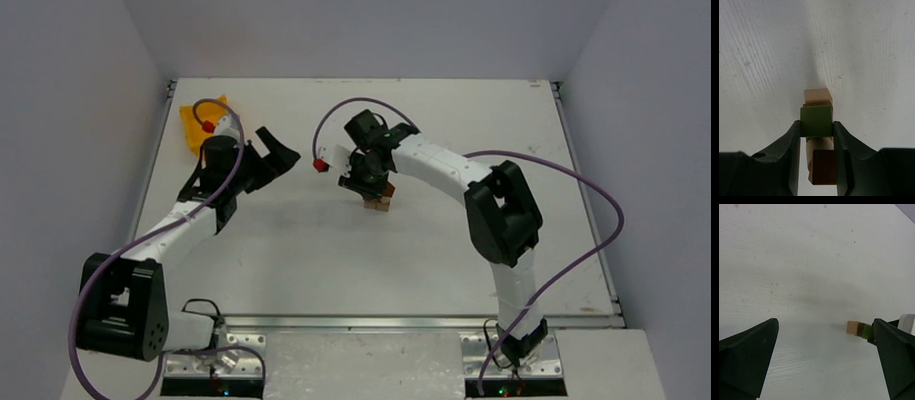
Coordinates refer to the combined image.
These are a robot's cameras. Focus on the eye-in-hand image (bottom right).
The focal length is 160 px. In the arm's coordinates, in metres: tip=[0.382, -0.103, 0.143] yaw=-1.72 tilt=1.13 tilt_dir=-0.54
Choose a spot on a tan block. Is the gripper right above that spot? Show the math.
Tan block: at (853, 328)
Going straight down, the gripper lands at: (771, 328)
Gap right in the picture ≈ 0.177 m
Gap up in the picture ≈ 0.001 m
Picture right, in the arm's axes = (cos(yaw), sin(yaw)) = (cos(-1.72), sin(-1.72)) = (-0.149, -0.989)
Picture up, in the arm's axes = (-sin(yaw), cos(yaw)) = (0.989, -0.149)
Move = gap right × picture right + gap up × picture up = 0.177 × (-0.149, -0.989) + 0.001 × (0.989, -0.149) = (-0.025, -0.175) m
Goal = tip + move = (0.382, -0.103) + (-0.025, -0.175) = (0.357, -0.278) m
Distance to move = √((-0.025)² + (-0.175)²) = 0.177 m
Lined up (within 0.02 m)? 0.177 ≥ 0.02, so no
